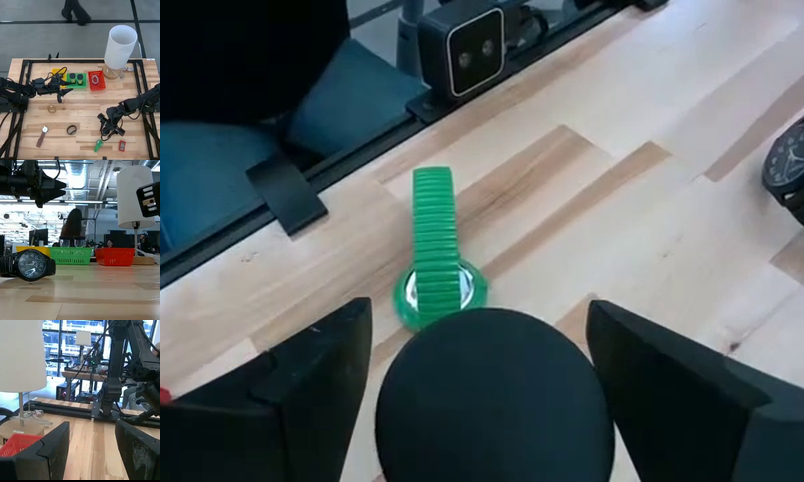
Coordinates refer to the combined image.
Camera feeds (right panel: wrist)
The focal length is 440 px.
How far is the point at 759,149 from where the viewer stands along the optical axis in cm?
26.2

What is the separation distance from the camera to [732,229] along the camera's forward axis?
23.1 centimetres

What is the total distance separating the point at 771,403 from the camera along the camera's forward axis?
0.063 metres

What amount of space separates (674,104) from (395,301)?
0.693 feet

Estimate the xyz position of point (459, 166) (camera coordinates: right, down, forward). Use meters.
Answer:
(-0.013, -0.043, 0.254)

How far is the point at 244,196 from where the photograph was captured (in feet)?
1.636

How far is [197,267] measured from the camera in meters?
0.216

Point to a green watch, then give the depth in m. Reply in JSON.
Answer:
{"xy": [440, 255], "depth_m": 0.183}

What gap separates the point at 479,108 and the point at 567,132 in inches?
2.24

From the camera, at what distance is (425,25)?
0.807 feet

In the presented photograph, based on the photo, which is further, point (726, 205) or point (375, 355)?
point (726, 205)

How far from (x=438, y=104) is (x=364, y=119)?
33.9cm

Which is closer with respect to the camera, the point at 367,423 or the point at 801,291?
the point at 367,423

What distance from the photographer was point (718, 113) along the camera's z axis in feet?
0.914

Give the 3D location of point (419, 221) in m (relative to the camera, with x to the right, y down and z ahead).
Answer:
(-0.027, -0.008, 0.188)

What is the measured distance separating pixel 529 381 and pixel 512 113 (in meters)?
0.219

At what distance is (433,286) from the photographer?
0.180 m

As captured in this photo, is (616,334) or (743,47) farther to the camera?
(743,47)
